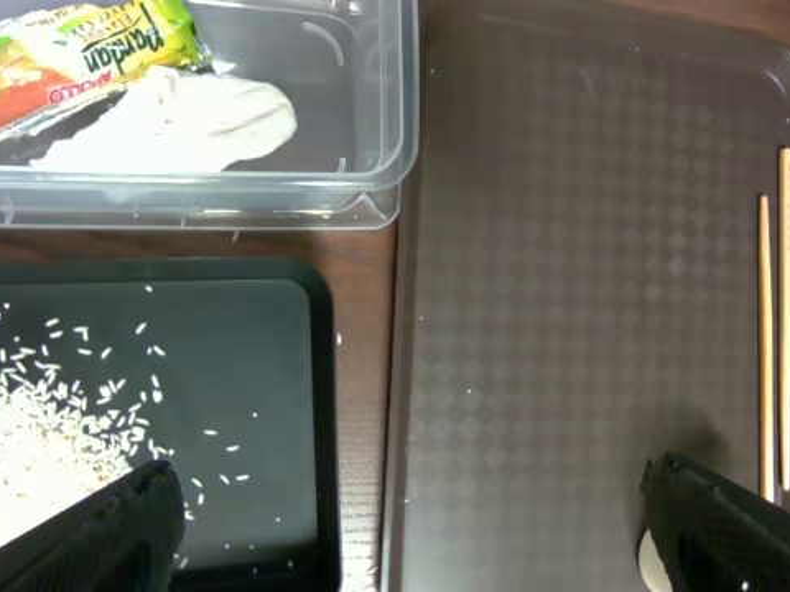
How far are the fingers' ends from the snack wrapper? Roughly is fine. Write numbers in words. twenty-nine centimetres
